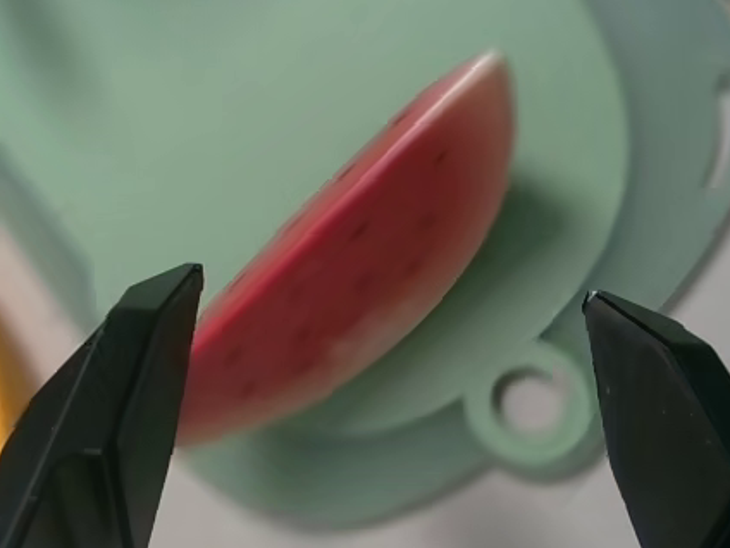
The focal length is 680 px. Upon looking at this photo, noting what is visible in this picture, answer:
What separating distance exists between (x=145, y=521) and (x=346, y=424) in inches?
5.54

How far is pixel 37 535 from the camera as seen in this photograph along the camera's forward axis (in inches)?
2.79

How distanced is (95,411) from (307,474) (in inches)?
6.55

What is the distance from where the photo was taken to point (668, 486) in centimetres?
9.3

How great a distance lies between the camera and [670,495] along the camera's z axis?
0.093 meters

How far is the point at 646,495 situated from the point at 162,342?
7.3 cm

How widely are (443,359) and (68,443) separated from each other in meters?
0.152

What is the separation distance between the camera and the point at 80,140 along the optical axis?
0.263 m

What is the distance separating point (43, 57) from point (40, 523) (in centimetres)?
23.8

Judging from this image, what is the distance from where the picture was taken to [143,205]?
0.254m

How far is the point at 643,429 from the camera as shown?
0.329ft

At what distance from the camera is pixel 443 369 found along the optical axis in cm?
21.8

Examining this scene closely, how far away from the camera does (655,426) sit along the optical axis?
0.318ft

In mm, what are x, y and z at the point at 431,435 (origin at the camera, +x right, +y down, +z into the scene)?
(21, 52, 222)

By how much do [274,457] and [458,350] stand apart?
3.15 inches

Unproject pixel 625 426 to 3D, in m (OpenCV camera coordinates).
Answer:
(0.040, 0.023, 0.106)

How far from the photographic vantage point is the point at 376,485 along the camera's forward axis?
230mm

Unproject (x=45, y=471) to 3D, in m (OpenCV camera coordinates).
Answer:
(-0.036, 0.022, 0.075)
